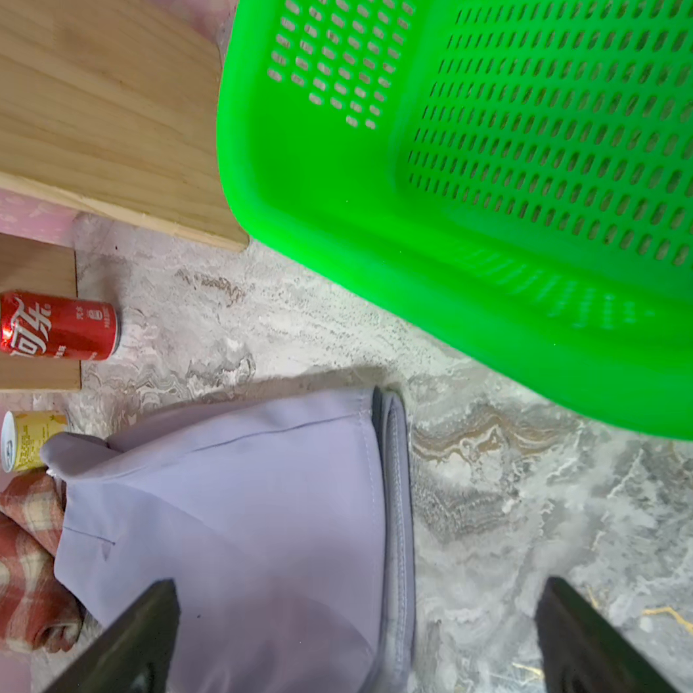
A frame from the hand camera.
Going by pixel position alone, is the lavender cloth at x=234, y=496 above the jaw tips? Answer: Yep.
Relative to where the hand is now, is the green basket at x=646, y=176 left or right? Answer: Right.
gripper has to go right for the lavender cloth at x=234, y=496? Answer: Nope
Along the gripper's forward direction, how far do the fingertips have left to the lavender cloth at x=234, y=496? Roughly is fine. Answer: 20 centimeters more.
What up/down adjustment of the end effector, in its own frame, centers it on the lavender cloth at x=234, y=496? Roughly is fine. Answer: You'd move 16 centimeters down.
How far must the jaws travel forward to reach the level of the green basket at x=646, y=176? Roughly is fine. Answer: 12 centimeters more.
